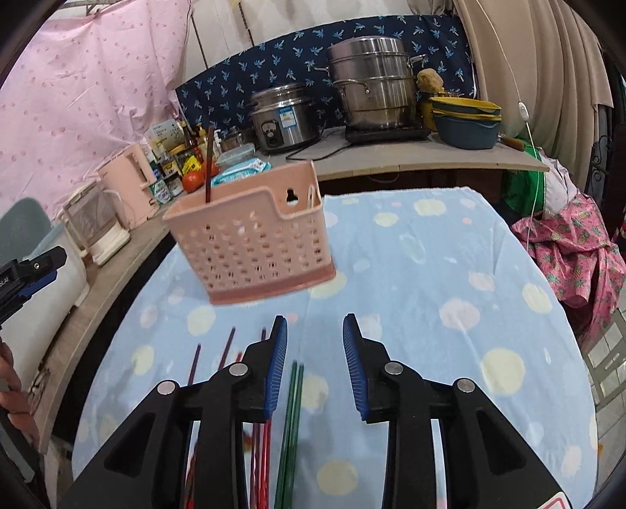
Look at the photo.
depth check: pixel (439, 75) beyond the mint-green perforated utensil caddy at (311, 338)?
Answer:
I can't spot any mint-green perforated utensil caddy.
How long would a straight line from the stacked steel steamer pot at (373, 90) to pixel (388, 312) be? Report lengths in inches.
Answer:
25.7 in
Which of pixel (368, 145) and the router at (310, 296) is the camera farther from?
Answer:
I can't tell, because I don't see any router.
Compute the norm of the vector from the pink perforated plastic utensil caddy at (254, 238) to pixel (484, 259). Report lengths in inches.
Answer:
12.0 in
